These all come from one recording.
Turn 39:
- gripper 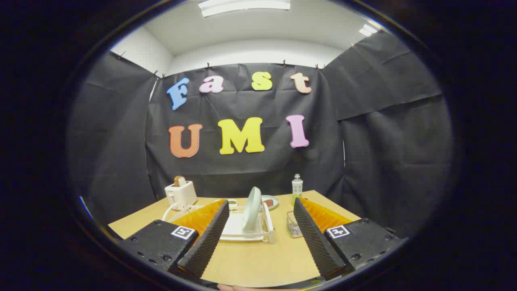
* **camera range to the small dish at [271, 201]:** 70.7 cm
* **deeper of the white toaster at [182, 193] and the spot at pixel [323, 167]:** the spot at pixel [323, 167]
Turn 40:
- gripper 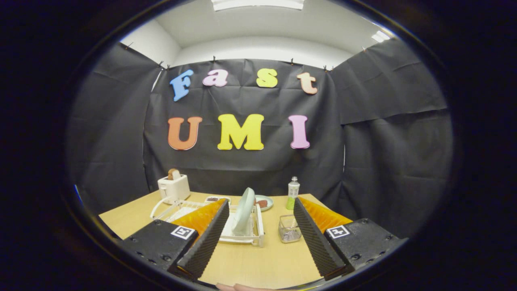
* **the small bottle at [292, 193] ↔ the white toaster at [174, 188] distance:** 63.7 cm
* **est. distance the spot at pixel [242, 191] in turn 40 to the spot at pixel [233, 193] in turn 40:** 6.9 cm
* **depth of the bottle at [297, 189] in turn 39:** 63.7 cm
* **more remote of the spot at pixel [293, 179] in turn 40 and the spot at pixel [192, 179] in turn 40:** the spot at pixel [192, 179] in turn 40
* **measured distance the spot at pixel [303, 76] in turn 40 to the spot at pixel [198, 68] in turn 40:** 106.5 cm
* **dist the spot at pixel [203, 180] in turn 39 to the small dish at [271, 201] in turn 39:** 58.1 cm
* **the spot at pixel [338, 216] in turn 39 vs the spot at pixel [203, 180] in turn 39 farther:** the spot at pixel [203, 180] in turn 39
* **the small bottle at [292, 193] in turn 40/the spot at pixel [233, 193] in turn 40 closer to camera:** the small bottle at [292, 193] in turn 40
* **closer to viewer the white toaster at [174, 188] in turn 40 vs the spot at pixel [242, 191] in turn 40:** the white toaster at [174, 188] in turn 40
